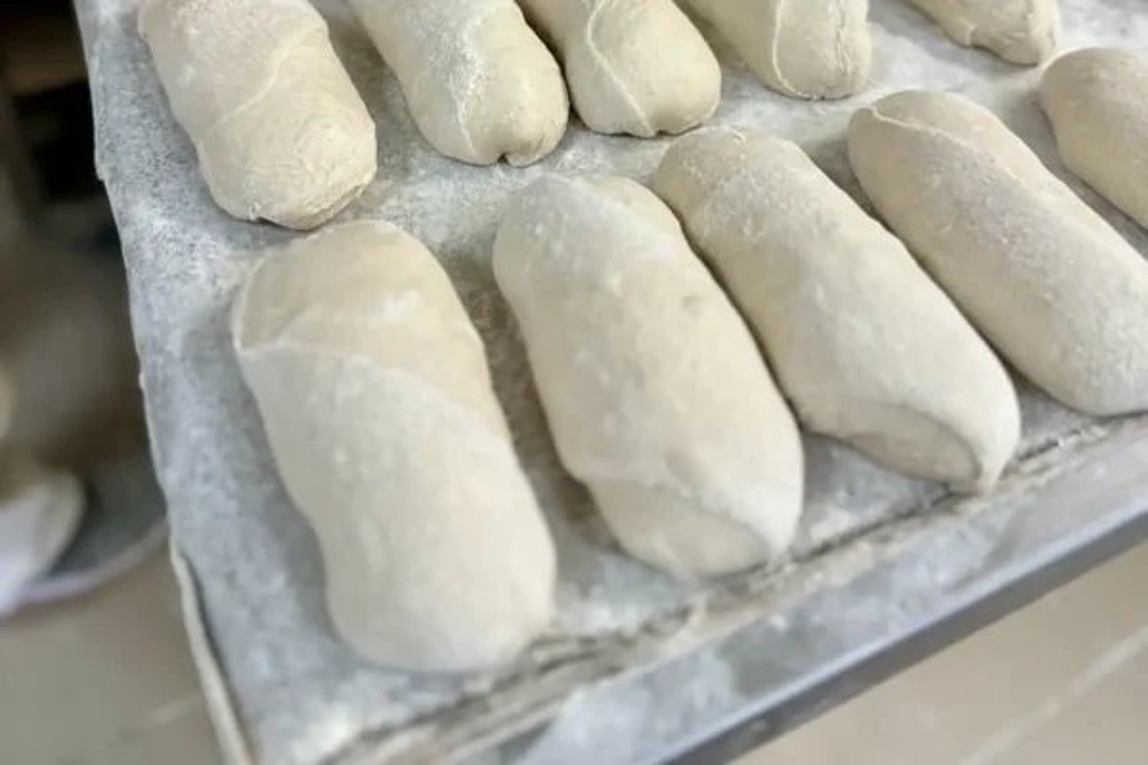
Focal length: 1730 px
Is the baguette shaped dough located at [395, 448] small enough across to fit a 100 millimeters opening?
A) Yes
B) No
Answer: A)
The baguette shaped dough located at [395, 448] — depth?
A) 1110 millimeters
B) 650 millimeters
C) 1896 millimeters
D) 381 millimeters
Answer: B)
